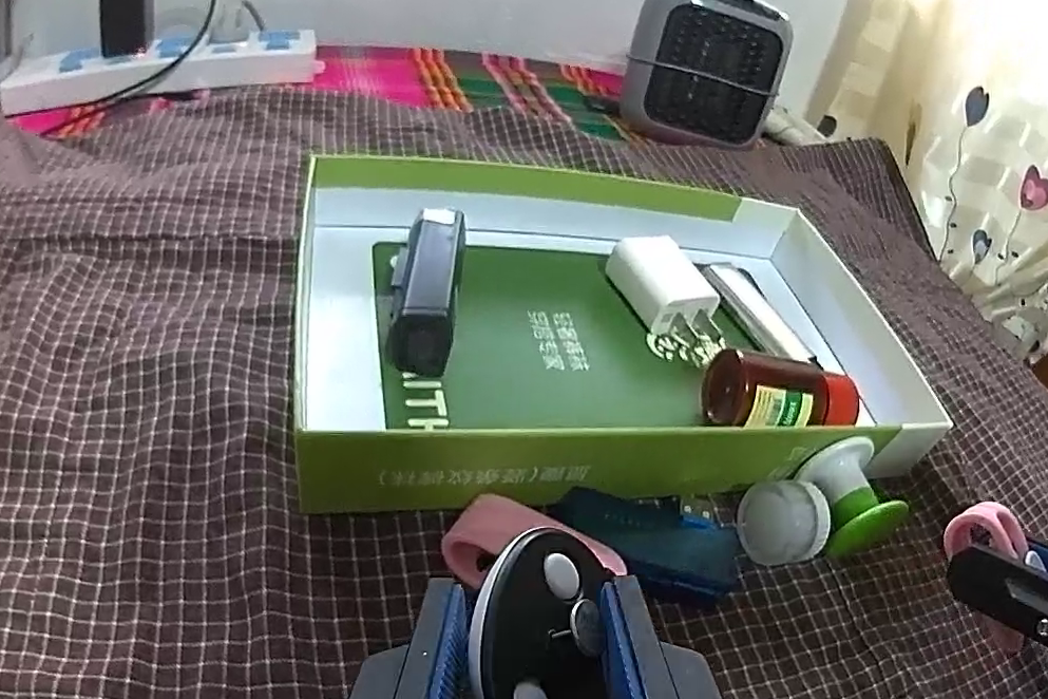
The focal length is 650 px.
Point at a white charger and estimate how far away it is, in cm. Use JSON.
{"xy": [661, 286], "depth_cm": 25.0}
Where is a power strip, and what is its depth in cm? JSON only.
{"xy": [159, 64], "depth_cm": 35.5}
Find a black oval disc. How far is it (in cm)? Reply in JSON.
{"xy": [545, 661], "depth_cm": 10.8}
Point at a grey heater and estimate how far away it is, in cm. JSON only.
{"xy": [708, 59], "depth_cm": 40.3}
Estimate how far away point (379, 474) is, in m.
0.163
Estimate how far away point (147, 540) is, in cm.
15.6
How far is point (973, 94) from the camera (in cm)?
46.6
